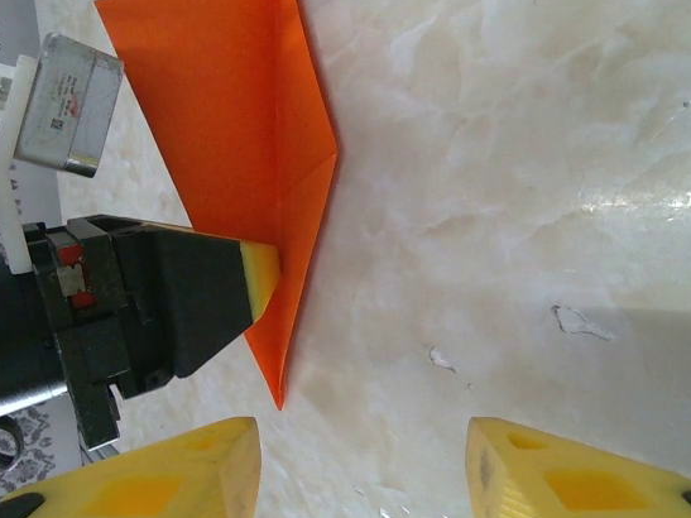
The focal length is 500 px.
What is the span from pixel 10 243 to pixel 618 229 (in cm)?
18.0

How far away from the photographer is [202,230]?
0.220 metres

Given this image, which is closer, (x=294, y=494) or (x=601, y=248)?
(x=601, y=248)

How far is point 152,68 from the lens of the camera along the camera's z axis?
7.88 inches

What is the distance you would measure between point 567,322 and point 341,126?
113mm

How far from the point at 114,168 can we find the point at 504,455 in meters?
0.442

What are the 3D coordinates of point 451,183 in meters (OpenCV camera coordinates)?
(0.034, -0.024, 0.159)

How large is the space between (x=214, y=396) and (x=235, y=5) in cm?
23.4

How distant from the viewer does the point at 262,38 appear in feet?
0.707

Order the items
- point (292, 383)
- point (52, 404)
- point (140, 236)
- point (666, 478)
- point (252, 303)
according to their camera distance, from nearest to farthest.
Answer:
point (666, 478)
point (140, 236)
point (252, 303)
point (292, 383)
point (52, 404)

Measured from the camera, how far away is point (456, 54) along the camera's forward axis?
15.1 centimetres

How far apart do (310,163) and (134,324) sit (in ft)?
0.308

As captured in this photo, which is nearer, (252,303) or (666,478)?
(666,478)

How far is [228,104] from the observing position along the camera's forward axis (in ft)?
0.702

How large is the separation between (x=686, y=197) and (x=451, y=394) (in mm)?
95

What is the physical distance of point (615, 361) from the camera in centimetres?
12.5

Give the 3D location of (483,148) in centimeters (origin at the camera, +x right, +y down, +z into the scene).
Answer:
(4.2, -3.3, 14.8)

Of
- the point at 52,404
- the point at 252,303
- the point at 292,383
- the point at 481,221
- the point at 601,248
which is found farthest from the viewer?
the point at 52,404

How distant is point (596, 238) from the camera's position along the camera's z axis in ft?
0.412

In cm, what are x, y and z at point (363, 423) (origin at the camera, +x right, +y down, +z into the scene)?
(0.8, 7.0, 21.0)

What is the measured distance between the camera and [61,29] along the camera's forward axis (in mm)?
529

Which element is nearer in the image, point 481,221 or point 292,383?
point 481,221

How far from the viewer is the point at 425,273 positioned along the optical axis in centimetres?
17.3
